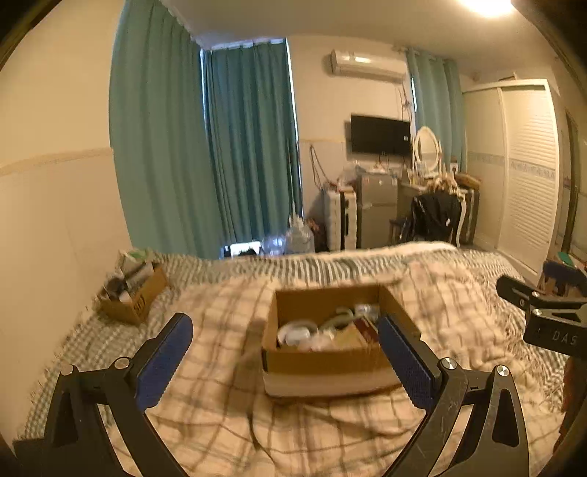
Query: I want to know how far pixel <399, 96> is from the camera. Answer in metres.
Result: 1.920
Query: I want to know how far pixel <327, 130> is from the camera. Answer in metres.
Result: 2.137
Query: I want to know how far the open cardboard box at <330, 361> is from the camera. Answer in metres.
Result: 0.250
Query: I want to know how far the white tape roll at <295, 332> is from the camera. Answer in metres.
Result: 0.416
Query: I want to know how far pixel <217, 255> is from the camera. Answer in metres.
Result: 2.274
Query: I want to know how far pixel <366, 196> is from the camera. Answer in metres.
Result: 1.997
